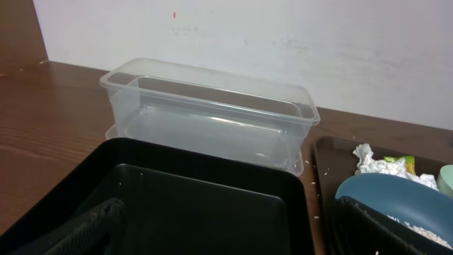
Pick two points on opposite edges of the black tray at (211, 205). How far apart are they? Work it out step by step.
True span ≈ 28.6 cm
Edge pixels: (46, 196), (304, 196)
Apparent span = 304 - 46 = 258 px
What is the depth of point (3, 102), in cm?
43.3
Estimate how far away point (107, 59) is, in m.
0.593
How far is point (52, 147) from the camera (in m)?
0.345
